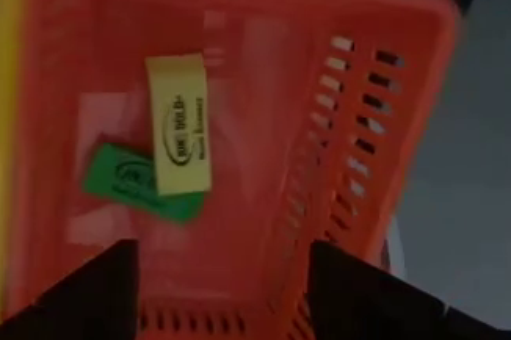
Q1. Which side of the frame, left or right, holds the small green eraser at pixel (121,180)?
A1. Left.

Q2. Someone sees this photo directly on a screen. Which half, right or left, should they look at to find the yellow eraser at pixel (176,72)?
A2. Left.

